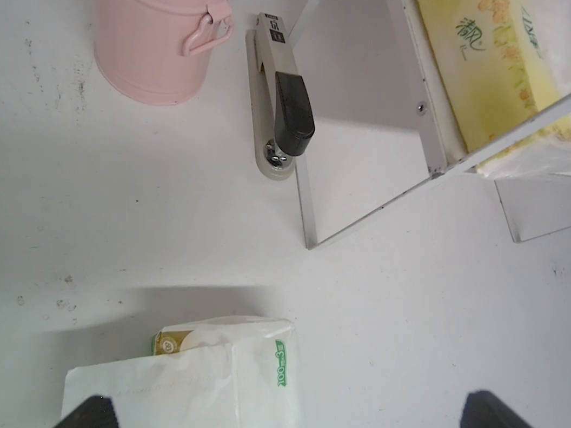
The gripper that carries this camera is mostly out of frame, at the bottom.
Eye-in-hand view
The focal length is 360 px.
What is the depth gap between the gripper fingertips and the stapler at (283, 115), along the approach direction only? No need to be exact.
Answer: 0.23 m
